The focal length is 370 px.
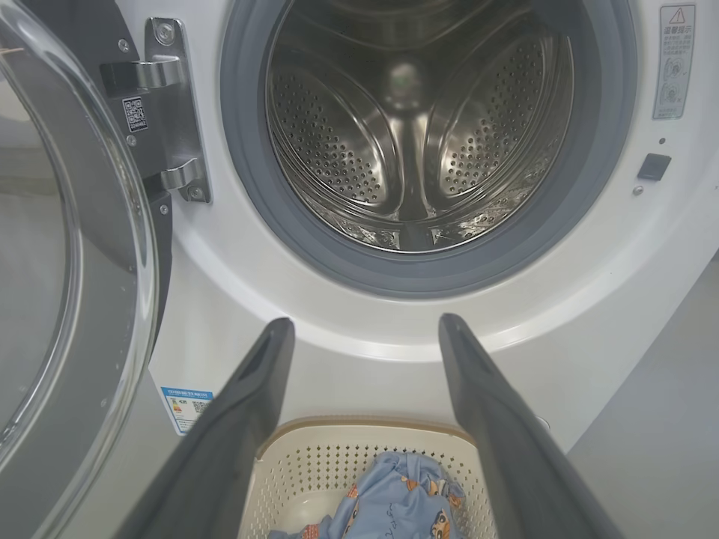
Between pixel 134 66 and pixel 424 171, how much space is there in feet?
1.514

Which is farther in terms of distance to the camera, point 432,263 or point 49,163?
point 432,263

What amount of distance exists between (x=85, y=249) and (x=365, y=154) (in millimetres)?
467

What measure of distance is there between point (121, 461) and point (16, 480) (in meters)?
0.376

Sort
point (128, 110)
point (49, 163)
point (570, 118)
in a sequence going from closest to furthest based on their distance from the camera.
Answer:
point (49, 163)
point (128, 110)
point (570, 118)

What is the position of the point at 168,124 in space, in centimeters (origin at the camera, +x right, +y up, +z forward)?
(-13.7, 10.4, 26.7)

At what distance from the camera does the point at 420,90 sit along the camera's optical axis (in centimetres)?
55.6

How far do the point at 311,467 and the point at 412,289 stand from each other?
0.269 m

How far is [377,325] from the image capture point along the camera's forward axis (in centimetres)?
41.3

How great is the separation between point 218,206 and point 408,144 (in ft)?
1.227

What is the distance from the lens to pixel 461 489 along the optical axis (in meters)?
0.455

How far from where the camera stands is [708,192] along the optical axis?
28.9 cm

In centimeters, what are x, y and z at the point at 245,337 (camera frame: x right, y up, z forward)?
(-12.1, -7.3, 40.3)

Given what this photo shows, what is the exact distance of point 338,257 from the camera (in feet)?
1.198

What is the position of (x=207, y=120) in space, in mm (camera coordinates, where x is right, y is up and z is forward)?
(-117, 115, 289)

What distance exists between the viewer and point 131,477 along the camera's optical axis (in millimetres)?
494

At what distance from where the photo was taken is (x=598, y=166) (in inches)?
11.74

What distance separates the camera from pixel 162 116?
0.260m

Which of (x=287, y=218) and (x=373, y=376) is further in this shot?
(x=373, y=376)

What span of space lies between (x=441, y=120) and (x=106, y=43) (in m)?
0.474

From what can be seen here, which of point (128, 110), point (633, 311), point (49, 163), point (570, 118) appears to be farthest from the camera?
point (633, 311)

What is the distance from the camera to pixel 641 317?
0.369m

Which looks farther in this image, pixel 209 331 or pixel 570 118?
pixel 209 331
